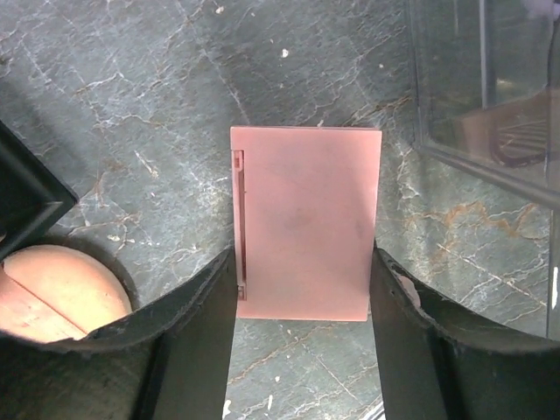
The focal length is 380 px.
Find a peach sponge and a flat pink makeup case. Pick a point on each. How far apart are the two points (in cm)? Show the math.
Peach sponge: pixel (54, 293), depth ≈ 14.3 cm
Flat pink makeup case: pixel (306, 219), depth ≈ 13.4 cm
Gap in the image plane ≈ 10.1 cm
Depth gap = 14.3 - 13.4 = 0.9 cm
Total distance = sqrt(gap in the image plane^2 + depth gap^2) = sqrt(10.1^2 + 0.9^2) = 10.1 cm
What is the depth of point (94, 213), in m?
0.15
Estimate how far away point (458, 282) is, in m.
0.15
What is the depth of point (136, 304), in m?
0.16
